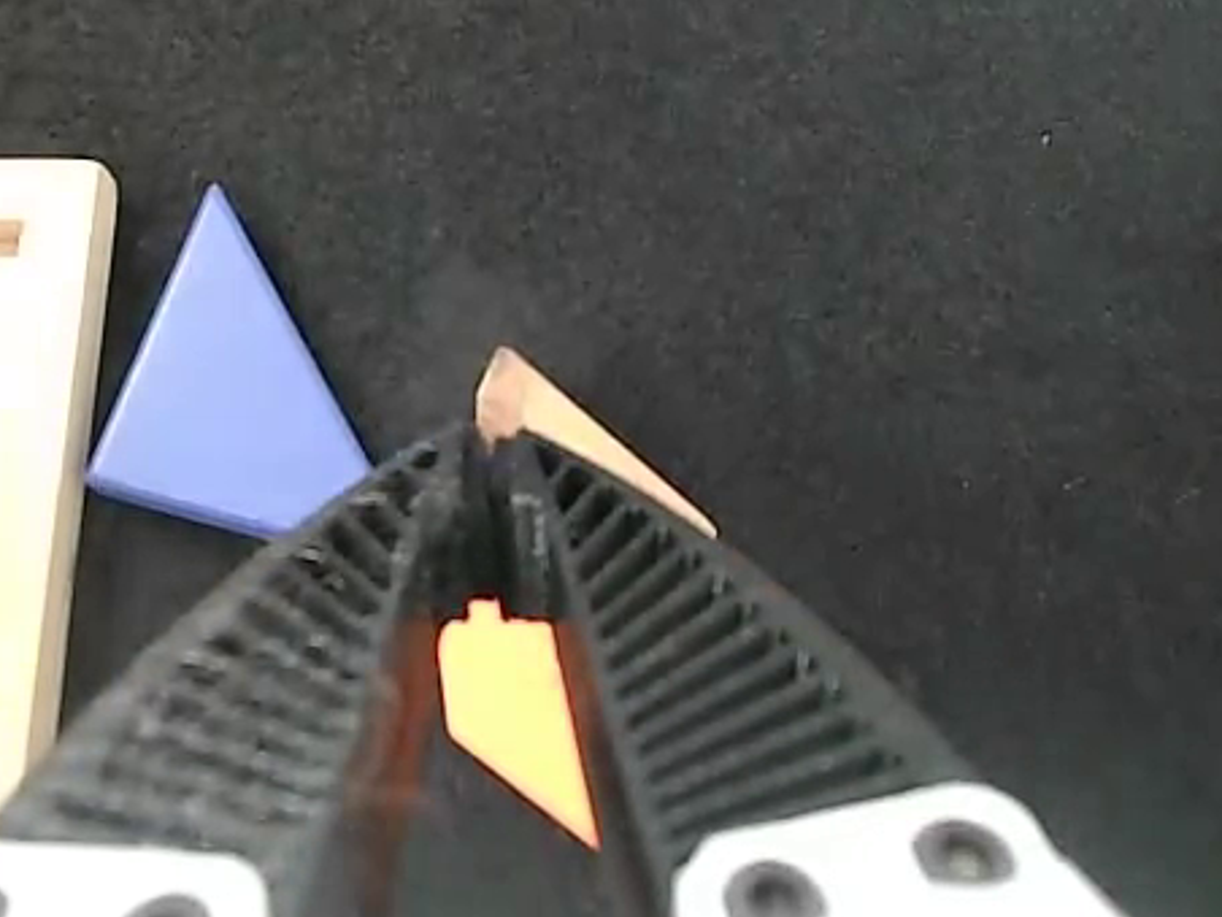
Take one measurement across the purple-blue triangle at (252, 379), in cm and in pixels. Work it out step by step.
True size ≈ 3.1 cm
Endpoints: (147, 334), (345, 420)
Size in the image = sqrt((345 - 147)^2 + (420 - 334)^2) = 216 px
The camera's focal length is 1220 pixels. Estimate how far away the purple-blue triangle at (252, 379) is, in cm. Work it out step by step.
Depth = focal length * true size / size in the image = 1220 * 3.1 / 216 = 17.5 cm
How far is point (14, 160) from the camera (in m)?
0.194
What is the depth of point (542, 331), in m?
0.187
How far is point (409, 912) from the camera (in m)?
0.158
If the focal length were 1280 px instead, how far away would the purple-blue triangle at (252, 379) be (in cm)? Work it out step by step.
Depth = focal length * true size / size in the image = 1280 * 3.1 / 216 = 18.4 cm
